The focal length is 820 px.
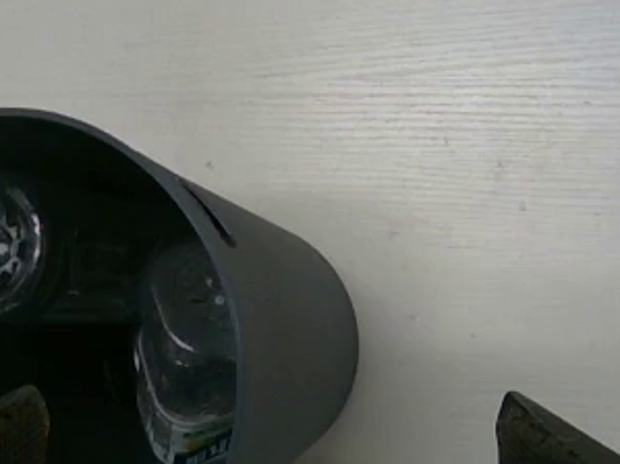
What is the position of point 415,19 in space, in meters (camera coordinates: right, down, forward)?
(0.064, -0.128, 0.509)

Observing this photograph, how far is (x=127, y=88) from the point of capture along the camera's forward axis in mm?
560

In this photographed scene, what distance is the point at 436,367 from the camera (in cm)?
48.5

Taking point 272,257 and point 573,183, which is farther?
point 573,183

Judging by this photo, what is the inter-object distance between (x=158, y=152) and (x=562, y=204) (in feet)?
0.86

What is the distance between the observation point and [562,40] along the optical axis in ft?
1.58

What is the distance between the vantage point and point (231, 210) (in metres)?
0.34

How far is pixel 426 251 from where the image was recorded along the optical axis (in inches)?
19.41

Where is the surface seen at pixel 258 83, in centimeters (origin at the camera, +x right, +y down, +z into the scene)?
(-3.3, -9.4, 53.3)

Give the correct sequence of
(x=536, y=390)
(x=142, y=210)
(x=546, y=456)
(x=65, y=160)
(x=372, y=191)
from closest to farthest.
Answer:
(x=546, y=456) < (x=65, y=160) < (x=142, y=210) < (x=536, y=390) < (x=372, y=191)

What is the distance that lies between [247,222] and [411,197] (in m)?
0.17

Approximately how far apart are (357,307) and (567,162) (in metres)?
0.15

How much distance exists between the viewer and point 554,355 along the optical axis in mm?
467

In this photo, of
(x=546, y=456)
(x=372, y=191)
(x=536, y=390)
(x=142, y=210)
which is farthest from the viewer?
(x=372, y=191)

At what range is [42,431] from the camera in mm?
148

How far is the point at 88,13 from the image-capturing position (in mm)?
574

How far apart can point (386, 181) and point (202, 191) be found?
202 millimetres

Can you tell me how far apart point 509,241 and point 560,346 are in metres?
0.07

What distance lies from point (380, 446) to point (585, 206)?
187 millimetres

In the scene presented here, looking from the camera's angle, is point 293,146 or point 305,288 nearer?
point 305,288

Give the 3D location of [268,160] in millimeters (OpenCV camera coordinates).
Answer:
(-26, -45, 527)

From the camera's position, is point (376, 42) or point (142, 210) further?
point (376, 42)

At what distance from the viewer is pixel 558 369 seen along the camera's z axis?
46.5cm
